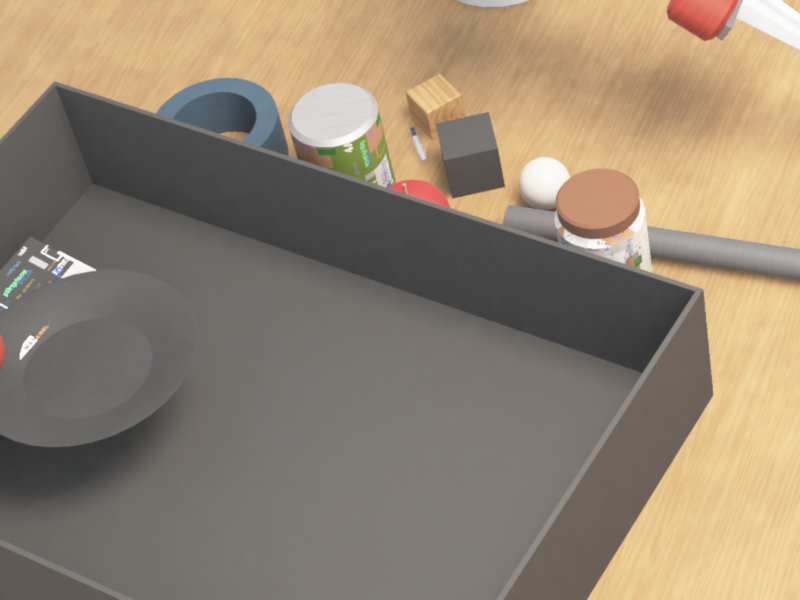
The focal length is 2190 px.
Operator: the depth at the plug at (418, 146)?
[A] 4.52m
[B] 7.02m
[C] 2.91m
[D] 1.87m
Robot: [D]
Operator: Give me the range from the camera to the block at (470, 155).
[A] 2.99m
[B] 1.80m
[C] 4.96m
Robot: [B]
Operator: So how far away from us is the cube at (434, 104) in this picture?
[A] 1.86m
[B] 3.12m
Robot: [A]
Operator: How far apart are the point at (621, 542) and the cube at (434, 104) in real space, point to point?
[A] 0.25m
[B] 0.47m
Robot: [B]
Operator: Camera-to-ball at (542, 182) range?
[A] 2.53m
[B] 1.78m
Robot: [B]
